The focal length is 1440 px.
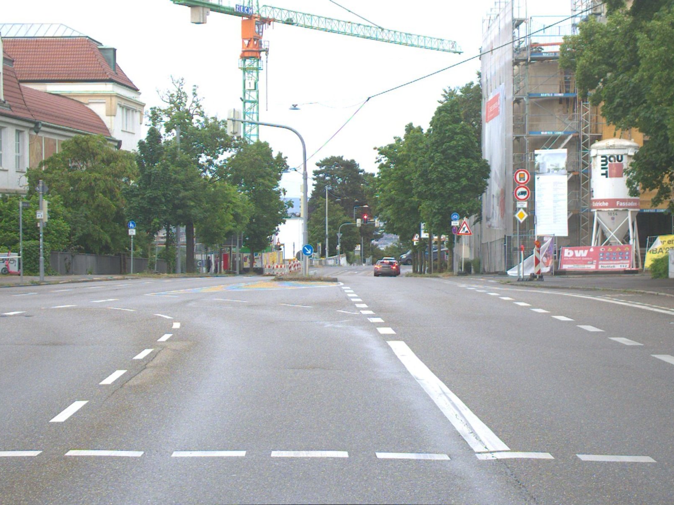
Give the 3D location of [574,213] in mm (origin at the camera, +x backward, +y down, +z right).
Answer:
(-71817, -1935, 11826)

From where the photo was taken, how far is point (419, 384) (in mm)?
14963

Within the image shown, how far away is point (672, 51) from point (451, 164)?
35.9m

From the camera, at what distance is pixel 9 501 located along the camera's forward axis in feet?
26.3

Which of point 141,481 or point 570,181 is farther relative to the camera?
point 570,181

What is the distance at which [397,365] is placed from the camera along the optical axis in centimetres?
1710

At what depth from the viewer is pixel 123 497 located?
324 inches

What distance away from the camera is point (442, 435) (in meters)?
11.0

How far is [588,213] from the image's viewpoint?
7635 centimetres

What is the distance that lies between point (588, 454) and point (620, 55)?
44.1 metres

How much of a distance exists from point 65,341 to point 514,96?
6013cm

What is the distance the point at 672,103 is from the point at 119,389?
3027cm

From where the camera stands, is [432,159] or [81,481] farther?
[432,159]

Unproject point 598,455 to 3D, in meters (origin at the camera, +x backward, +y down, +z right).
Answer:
(-10.25, 1.43, 1.85)

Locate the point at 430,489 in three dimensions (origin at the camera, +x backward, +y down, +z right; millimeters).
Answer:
(-8793, 1435, 570)

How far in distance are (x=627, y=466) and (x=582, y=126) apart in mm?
68189

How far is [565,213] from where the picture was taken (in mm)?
72191

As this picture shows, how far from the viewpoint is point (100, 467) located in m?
9.29

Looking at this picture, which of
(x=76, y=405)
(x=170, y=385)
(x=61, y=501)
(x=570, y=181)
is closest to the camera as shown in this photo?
(x=61, y=501)

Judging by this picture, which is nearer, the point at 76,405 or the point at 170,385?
the point at 76,405

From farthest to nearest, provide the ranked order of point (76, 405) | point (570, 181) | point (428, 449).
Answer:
point (570, 181) → point (76, 405) → point (428, 449)

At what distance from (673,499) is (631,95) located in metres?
39.4

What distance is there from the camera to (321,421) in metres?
11.8
